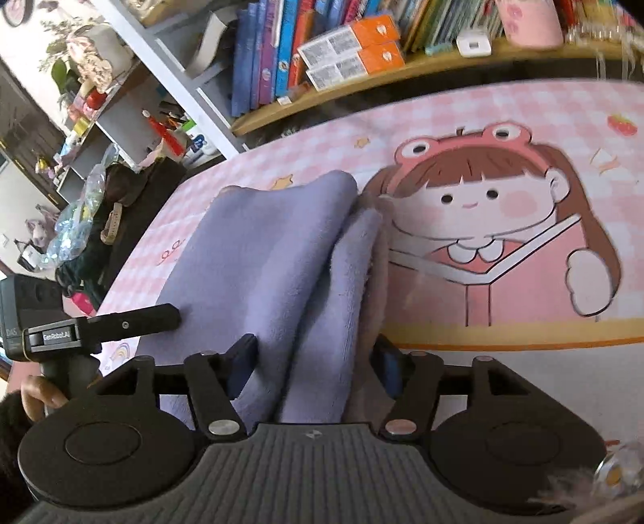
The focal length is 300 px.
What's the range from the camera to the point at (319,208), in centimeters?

16.7 centimeters

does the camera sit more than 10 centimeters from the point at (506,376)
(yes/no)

no

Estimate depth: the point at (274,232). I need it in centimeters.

18.7 centimeters

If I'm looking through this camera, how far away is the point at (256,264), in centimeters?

17.8 centimeters

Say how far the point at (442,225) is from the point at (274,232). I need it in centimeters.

11.8 centimeters

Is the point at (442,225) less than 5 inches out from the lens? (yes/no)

no

